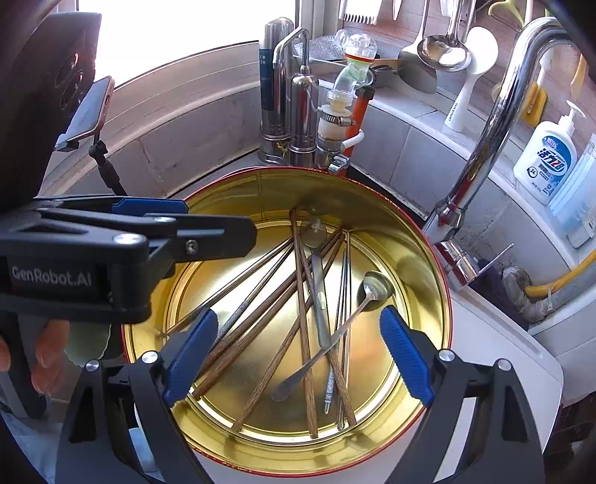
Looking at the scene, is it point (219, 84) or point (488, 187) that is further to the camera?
point (219, 84)

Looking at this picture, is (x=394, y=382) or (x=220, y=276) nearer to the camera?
(x=394, y=382)

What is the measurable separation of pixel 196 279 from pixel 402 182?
377 mm

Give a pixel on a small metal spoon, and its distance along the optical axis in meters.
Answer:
[374, 287], 0.233 meters

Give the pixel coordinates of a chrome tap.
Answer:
(495,123)

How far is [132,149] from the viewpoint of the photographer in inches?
11.19

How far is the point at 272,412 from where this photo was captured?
0.167 meters

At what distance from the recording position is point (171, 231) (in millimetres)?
61

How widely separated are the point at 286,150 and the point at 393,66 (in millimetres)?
295

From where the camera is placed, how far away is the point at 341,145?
0.700 ft

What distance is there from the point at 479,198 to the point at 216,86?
1.652 ft

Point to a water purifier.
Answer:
(276,89)

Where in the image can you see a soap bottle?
(548,160)

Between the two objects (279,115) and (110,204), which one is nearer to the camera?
(110,204)

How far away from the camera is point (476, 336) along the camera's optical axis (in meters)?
0.210

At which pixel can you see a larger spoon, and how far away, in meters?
[320,294], 0.232 meters

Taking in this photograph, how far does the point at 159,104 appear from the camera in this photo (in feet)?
0.938

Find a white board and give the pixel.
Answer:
(503, 346)

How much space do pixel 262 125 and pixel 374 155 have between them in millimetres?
227

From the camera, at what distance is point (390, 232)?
23.3 cm

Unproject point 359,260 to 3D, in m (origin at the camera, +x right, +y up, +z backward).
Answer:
(0.070, -0.016, -0.264)

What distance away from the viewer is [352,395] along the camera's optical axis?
17.8 centimetres

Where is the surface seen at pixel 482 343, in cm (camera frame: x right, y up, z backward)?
(23.4, -12.4, -20.3)
